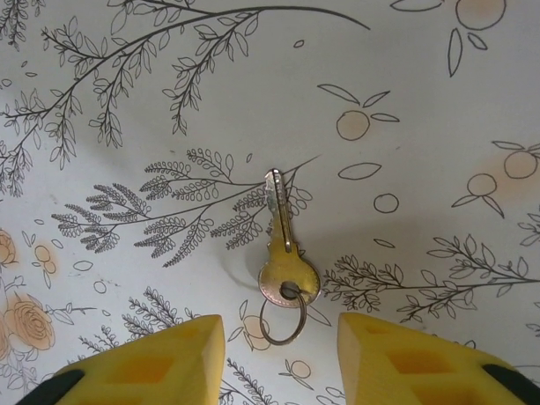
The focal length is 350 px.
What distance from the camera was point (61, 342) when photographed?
160 millimetres

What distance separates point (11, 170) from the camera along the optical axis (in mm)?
143

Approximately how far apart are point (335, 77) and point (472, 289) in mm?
66

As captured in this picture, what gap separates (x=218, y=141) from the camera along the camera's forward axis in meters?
0.105

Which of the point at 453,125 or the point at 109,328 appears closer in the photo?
the point at 453,125

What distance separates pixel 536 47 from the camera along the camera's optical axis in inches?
2.84

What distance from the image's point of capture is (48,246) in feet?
0.481

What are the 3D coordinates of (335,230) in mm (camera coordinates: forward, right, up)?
(99, 19, -8)

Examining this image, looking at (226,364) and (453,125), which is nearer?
(453,125)

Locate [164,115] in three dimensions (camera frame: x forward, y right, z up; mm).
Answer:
(110, -34, 28)

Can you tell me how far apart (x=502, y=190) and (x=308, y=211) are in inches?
1.93

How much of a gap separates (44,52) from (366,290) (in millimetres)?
136

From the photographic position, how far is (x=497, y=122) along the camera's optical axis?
0.078 meters

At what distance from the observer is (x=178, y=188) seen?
0.115 metres

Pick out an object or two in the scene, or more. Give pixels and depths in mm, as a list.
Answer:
- floral tablecloth (433, 95): 81 mm

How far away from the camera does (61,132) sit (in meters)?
0.128
